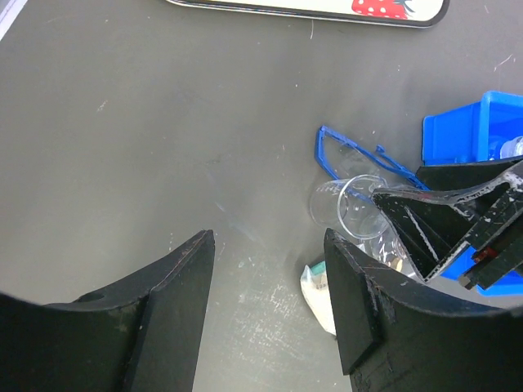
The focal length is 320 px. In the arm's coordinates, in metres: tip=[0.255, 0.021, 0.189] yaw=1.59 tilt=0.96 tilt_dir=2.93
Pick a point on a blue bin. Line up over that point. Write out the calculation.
Blue bin: pixel (467, 134)
Where the gripper would land: (215, 225)
Offset right in the picture ≈ 0.248 m
Offset up in the picture ≈ 0.093 m
Picture right, in the arm's axes = (cos(yaw), sin(yaw)) = (cos(1.59), sin(1.59)) = (-0.019, 1.000)
Picture up, in the arm's axes = (-sin(yaw), cos(yaw)) = (-1.000, -0.019)
Move = offset right * picture right + offset up * picture up = 0.248 * (-0.019, 1.000) + 0.093 * (-1.000, -0.019) = (-0.098, 0.246) m
New position = tip + move = (0.255, 0.021) + (-0.098, 0.246) = (0.157, 0.267) m
Distance to move = sqrt((-0.098)^2 + 0.246^2) = 0.265 m
Lined up already (within 0.02 m)? 0.265 >= 0.02, so no
